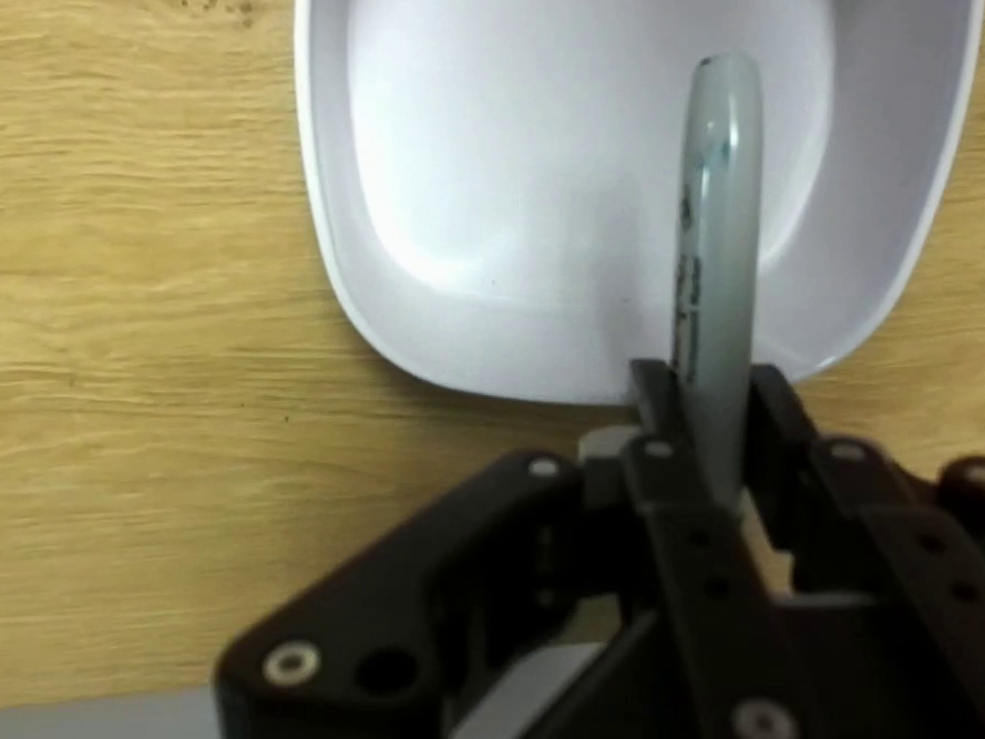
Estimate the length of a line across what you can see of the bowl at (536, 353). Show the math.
Physical size ≈ 17.3 cm
Opposite edges: (305, 173), (948, 173)
Size in pixels = 948 − 305 = 643 px
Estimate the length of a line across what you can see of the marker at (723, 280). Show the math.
Physical size ≈ 1.5 cm
Opposite edges: (676, 278), (756, 283)
Size in pixels = √((756 − 676)² + (283 − 278)²) = 80 px
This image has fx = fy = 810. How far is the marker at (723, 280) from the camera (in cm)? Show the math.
Depth = focal length × physical size ÷ size in pixels = 810 × 1.5 ÷ 80 = 15.2 cm
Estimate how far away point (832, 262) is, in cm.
26.4
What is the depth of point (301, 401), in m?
0.30
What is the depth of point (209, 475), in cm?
30.5
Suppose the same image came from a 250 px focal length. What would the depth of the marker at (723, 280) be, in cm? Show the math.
Depth = focal length × physical size ÷ size in pixels = 250 × 1.5 ÷ 80 = 4.7 cm
